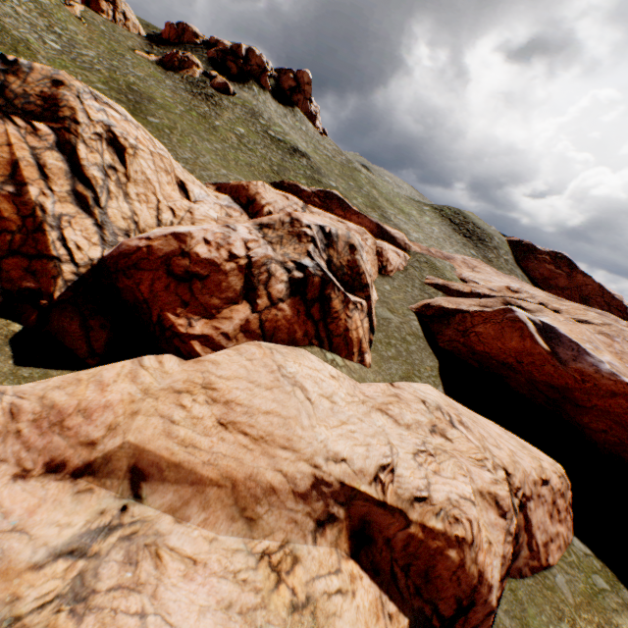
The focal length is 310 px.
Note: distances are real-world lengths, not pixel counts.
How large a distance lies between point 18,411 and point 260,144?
4315 cm

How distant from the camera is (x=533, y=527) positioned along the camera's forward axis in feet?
45.4

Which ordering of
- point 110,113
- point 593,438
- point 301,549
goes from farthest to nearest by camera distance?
point 593,438
point 110,113
point 301,549

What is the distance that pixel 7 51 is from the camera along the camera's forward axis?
89.7ft

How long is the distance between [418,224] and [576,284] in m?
32.0

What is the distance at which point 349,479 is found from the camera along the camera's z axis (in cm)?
1012

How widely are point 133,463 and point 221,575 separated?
3.80 metres

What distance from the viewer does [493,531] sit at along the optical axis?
10867mm

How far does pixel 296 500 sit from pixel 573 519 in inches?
679

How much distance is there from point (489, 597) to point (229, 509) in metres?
8.28

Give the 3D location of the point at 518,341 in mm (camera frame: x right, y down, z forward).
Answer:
(14263, 1950, 21891)

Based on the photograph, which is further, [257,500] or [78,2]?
[78,2]

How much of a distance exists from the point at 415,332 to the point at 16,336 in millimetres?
23760

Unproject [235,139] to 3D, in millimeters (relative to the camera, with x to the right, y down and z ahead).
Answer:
(-10228, -22552, 40656)

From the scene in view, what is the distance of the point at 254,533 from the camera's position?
891 centimetres

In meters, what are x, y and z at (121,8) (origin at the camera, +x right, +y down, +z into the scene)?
(-31.03, -49.19, 50.53)

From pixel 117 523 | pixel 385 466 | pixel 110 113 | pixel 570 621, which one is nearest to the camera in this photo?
pixel 117 523

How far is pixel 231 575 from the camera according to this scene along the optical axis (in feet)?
25.0

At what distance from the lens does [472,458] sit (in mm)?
12969

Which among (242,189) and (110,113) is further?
(242,189)

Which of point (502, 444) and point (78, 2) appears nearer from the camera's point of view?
point (502, 444)

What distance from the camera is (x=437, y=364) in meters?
23.2

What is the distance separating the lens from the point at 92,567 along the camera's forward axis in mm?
6801
